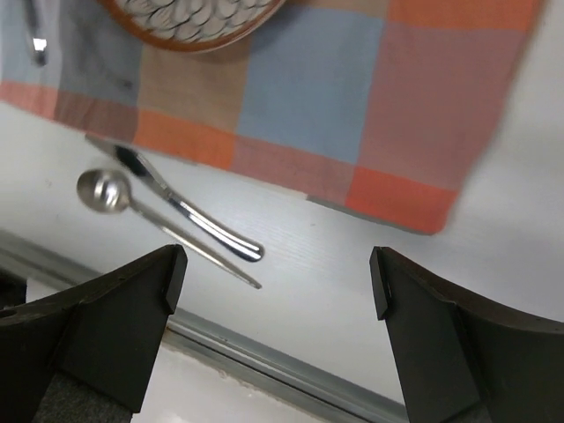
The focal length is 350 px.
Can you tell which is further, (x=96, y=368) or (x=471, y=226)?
(x=471, y=226)

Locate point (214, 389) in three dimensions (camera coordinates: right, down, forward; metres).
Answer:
(-0.081, 0.194, 0.371)

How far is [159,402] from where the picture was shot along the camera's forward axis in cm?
40.4

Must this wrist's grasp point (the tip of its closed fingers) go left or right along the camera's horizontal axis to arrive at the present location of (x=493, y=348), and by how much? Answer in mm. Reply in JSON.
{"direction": "right", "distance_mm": 43}

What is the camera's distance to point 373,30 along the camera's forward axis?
0.243 meters

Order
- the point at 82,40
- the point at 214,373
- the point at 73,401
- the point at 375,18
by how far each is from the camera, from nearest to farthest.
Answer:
the point at 73,401, the point at 375,18, the point at 82,40, the point at 214,373

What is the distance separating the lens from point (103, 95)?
32.9 cm

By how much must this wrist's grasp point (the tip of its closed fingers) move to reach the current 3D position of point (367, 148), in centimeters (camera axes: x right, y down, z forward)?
(6.4, -6.5, 11.3)

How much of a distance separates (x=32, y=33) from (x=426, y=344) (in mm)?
438

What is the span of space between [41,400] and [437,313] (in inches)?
3.58

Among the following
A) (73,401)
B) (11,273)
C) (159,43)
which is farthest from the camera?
(11,273)

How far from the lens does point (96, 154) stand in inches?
14.09

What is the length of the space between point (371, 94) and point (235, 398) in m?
0.328

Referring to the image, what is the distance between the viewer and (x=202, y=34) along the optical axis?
0.270 metres

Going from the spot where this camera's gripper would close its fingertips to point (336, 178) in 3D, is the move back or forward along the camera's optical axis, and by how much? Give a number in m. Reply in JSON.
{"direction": "forward", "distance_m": 0.125}

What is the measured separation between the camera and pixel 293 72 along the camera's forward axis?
269 mm

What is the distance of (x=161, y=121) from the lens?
0.314 m

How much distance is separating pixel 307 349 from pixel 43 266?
34.3 cm

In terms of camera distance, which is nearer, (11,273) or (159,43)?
(159,43)

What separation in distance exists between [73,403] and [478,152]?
9.74 inches

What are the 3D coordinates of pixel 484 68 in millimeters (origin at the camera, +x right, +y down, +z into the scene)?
(127, -92, 223)

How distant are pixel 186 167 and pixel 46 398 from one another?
272 mm

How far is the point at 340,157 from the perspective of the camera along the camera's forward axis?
271mm

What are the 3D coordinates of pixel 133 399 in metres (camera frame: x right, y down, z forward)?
(-0.049, 0.060, 0.108)

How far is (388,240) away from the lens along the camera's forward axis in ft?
0.926

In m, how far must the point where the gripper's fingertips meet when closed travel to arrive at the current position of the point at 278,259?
0.171

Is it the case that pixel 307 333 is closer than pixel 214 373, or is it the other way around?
pixel 307 333
